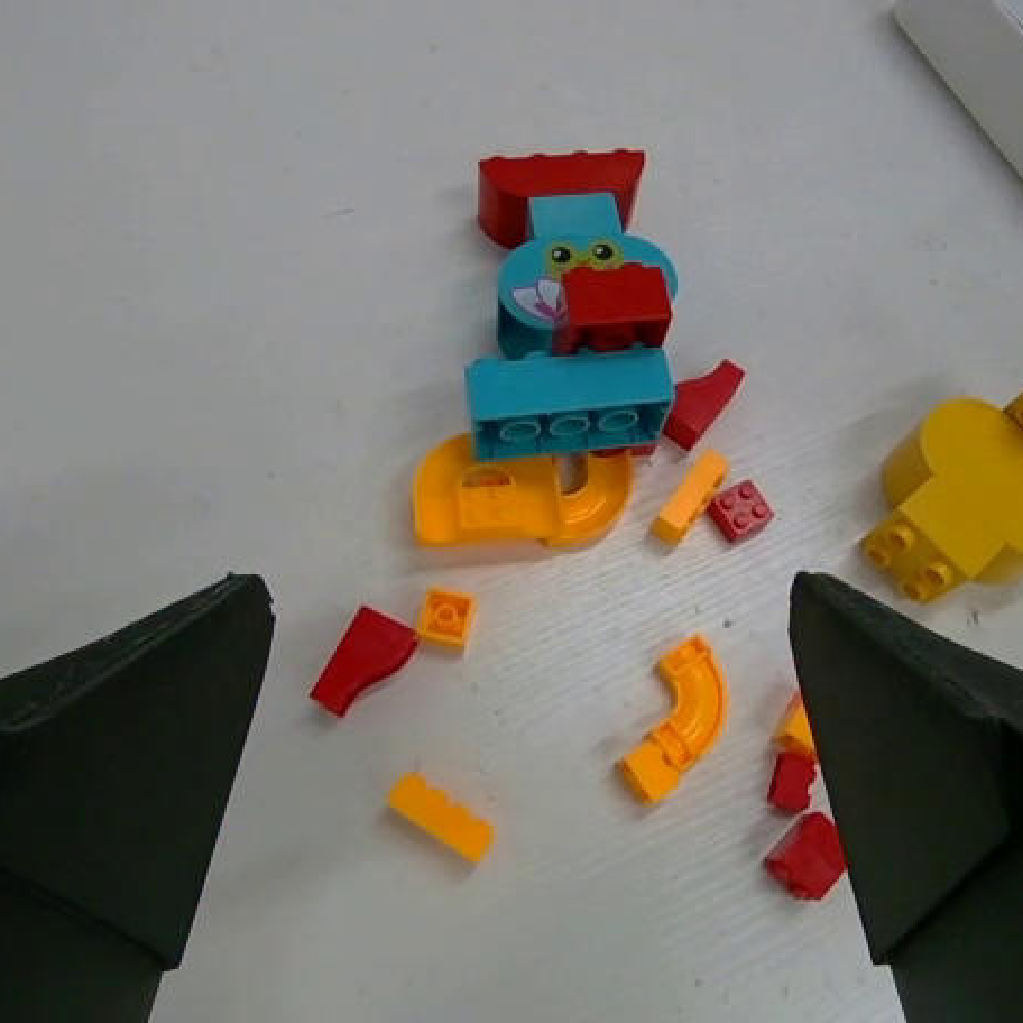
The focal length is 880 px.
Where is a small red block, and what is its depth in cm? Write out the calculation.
Pixel: (739, 508)
Edges: (718, 527), (762, 496)
Size in the image = √((762 - 718)² + (527 - 496)²) = 54 px
True size ≈ 1.9 cm
Distance = focal length × true size / size in the image = 880 × 1.9 / 54 = 31.0 cm
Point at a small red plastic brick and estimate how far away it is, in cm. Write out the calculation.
Pixel: (375, 647)
Edges: (335, 715), (392, 620)
Size in the image = √((392 - 335)² + (715 - 620)²) = 111 px
True size ≈ 3.3 cm
Distance = focal length × true size / size in the image = 880 × 3.3 / 111 = 26.2 cm
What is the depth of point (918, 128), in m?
0.390
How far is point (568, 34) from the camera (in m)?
0.394
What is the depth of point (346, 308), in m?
0.327
